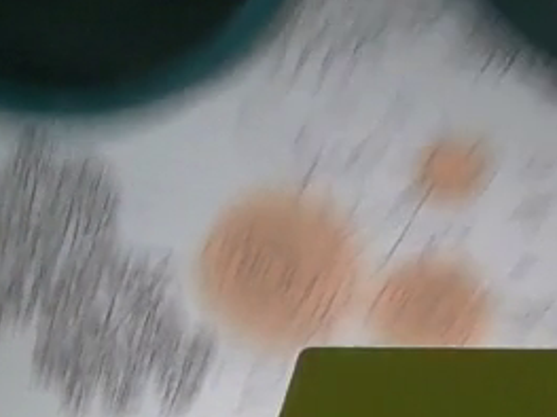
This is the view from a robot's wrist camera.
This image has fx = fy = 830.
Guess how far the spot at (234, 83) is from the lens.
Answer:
Estimated at 224 millimeters.
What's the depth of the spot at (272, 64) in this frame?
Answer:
I'd estimate 222 millimeters.
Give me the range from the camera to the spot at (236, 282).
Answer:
Maybe 227 millimeters.
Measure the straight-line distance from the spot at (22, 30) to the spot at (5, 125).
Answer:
~26 millimeters
